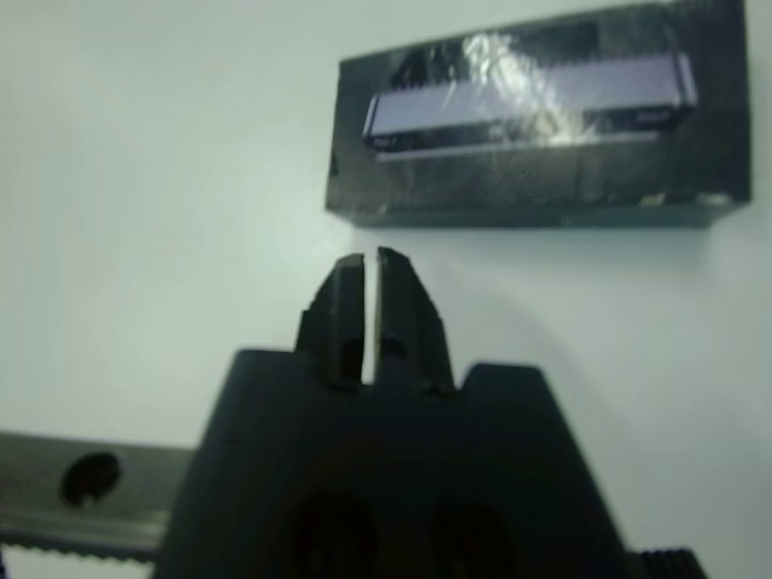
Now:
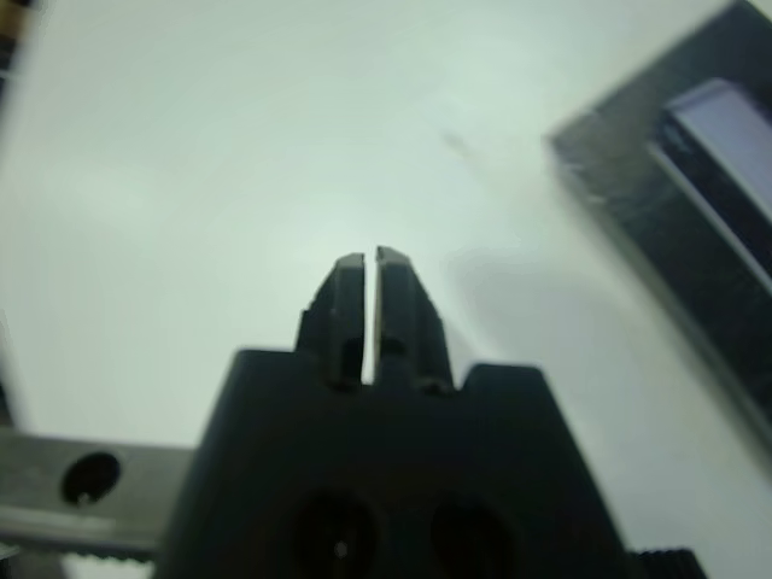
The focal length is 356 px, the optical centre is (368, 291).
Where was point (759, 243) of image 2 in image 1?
out of view
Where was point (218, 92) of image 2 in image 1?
out of view
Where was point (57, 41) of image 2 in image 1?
out of view
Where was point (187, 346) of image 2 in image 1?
[162, 43]
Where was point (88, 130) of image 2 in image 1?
out of view
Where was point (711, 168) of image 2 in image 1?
out of view
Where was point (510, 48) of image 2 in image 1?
out of view
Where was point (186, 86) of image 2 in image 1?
out of view
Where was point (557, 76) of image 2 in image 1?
out of view
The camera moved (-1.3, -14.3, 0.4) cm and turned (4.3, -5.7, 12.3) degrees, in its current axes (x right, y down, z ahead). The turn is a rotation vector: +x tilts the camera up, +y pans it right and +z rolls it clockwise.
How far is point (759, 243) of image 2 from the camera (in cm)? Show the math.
Match in image 1: out of view, so can't triangulate
Estimated depth ≈ 7.6 cm
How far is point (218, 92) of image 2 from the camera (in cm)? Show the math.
Match in image 1: out of view, so can't triangulate
Estimated depth ≈ 21.1 cm
